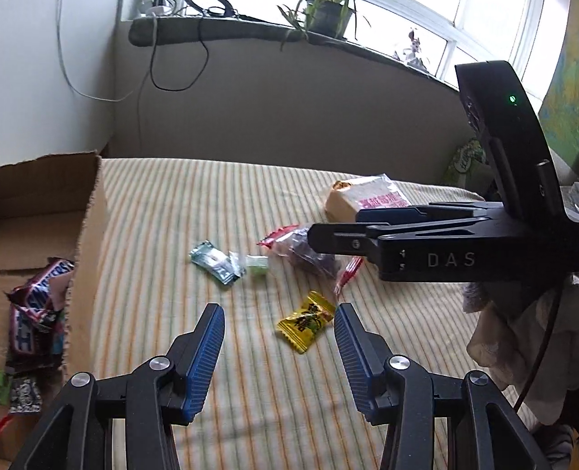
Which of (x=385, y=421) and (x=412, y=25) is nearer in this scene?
(x=385, y=421)

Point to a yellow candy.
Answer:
(308,328)

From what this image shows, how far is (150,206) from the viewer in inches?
9.93

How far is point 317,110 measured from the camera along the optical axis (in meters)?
0.68

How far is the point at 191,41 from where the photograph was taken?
1.640ft

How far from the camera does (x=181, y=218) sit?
0.25 metres

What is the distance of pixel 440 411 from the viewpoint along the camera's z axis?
61mm

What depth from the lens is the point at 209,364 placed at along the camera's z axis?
0.09 metres

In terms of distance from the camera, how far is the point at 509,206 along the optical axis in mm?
99

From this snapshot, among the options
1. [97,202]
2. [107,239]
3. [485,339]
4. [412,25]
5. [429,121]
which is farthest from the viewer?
[412,25]

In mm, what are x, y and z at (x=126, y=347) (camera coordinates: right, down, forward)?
(-105, 73, 147)

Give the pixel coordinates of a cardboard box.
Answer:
(36, 209)

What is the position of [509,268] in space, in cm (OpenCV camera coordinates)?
(8.7, 1.3, 8.4)

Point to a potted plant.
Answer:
(328,13)

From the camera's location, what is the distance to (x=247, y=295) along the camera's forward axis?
0.21 meters

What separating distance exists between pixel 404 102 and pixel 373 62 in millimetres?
158

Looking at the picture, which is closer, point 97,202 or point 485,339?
point 485,339

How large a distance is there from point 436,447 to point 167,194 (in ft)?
1.10

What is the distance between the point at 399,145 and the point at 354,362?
84.7 cm

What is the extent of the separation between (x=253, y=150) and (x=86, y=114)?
439 millimetres
